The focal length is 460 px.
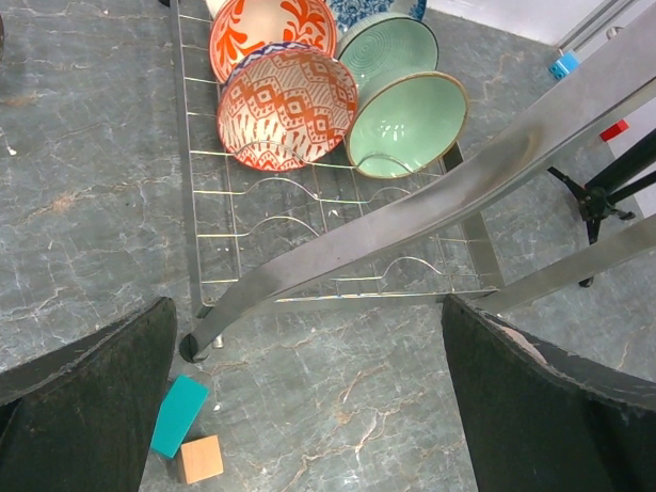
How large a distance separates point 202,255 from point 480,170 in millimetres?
272

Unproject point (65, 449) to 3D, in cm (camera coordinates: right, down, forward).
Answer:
(-4.7, 3.6, 8.0)

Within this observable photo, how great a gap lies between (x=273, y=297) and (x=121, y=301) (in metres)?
0.168

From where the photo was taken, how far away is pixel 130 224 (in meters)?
0.372

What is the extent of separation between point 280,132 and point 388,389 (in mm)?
252

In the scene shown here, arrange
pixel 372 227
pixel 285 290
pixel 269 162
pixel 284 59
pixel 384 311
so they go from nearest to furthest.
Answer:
pixel 372 227 < pixel 285 290 < pixel 284 59 < pixel 269 162 < pixel 384 311

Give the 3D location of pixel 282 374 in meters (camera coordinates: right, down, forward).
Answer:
(-0.038, 0.106, 0.378)

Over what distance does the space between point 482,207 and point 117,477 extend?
15.1 cm

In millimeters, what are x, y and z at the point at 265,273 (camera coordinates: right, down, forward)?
(-33, 15, 240)

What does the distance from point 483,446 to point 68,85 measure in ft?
1.424

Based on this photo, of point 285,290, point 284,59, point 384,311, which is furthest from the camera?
point 384,311

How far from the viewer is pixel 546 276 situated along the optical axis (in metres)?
0.375

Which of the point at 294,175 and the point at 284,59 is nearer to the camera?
the point at 284,59

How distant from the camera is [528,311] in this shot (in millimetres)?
542

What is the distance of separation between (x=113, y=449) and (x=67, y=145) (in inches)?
13.69

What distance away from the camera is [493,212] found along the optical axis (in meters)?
0.582

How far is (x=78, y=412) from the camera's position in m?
0.084

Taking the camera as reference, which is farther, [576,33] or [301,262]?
[576,33]

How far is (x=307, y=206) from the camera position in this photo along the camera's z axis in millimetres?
459

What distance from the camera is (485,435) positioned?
0.112 m

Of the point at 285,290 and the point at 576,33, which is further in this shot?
the point at 576,33

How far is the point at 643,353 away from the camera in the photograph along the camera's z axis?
0.609 metres

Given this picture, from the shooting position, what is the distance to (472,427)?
12.2cm
